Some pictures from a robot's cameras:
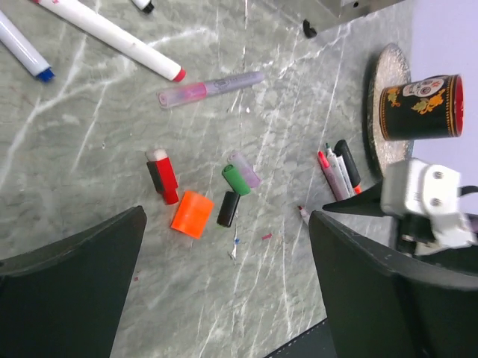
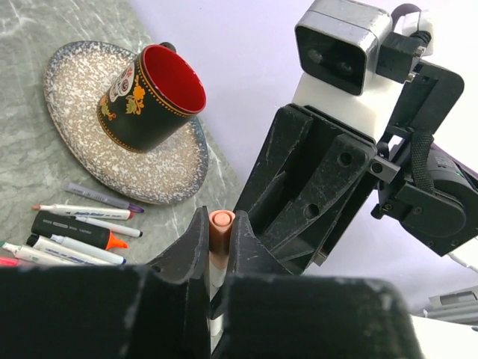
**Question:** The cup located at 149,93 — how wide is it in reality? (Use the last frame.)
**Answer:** About 9.5 cm

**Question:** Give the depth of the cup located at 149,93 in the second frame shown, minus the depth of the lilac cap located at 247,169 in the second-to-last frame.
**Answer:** 7.6 cm

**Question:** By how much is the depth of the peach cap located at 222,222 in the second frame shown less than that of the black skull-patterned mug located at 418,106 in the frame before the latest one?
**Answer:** 35.4 cm

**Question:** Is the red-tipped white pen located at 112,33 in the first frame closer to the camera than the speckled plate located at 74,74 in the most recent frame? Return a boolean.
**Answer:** True

